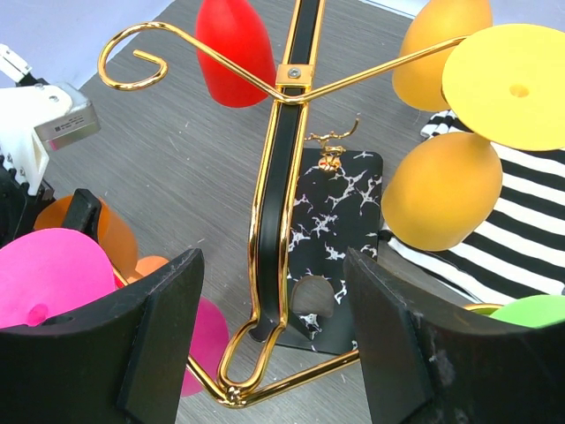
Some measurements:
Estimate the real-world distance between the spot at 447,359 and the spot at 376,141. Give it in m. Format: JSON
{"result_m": 0.466}
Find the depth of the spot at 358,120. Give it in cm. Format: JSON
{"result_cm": 51.3}
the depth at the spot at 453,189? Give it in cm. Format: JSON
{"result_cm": 23.6}
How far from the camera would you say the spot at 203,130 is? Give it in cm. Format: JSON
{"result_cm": 55.2}
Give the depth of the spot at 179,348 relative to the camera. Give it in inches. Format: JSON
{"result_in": 4.6}
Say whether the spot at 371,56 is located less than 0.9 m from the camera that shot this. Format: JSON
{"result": true}
